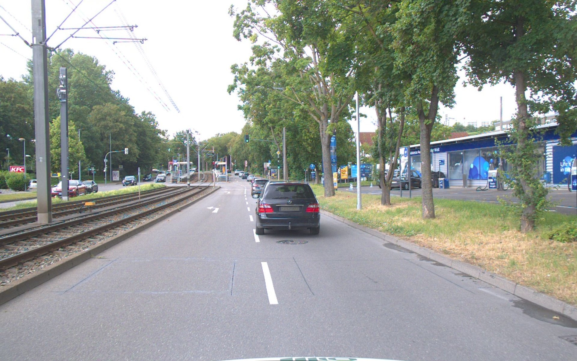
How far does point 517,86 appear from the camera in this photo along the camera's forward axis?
12262mm

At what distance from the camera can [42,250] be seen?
10496 millimetres

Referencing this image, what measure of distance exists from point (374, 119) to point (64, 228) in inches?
483

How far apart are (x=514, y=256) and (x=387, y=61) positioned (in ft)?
23.3

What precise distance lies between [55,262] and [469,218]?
957 centimetres

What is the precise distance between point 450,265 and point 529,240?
167 cm

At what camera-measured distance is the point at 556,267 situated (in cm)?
696

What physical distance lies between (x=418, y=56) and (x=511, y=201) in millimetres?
3684

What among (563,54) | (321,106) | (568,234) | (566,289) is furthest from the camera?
(321,106)

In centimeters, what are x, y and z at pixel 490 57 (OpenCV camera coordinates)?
(411, -239, 1012)

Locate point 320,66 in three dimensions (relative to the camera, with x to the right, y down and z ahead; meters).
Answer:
(0.93, -3.59, 16.52)

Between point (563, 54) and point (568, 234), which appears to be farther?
point (563, 54)

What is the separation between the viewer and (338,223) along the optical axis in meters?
16.9

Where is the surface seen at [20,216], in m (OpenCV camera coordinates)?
(-10.93, 1.48, 19.47)

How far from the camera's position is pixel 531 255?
782 centimetres

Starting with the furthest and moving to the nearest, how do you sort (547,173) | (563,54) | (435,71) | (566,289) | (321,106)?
(321,106)
(435,71)
(547,173)
(563,54)
(566,289)

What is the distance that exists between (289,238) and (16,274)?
674 centimetres

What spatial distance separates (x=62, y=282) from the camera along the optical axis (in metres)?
7.16

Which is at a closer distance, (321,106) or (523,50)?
(523,50)

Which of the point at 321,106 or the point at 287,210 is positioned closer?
the point at 287,210

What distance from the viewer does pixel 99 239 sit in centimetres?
1170

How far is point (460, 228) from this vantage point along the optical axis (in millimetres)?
11776

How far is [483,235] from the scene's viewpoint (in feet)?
34.8
